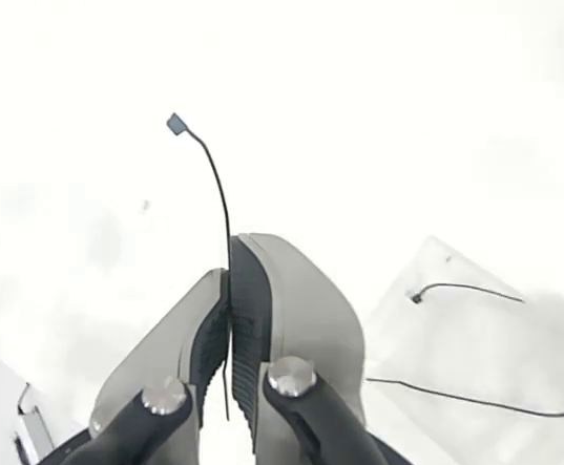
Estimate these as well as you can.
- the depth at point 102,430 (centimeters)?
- 7.6 cm
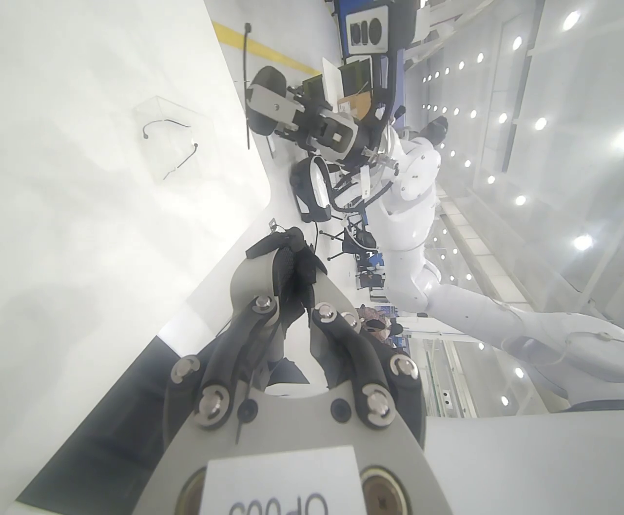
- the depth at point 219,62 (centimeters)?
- 41.2 cm
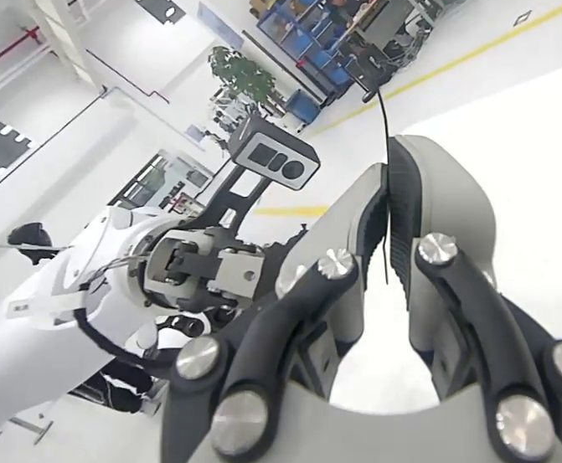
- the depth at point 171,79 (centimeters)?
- 668.6 cm
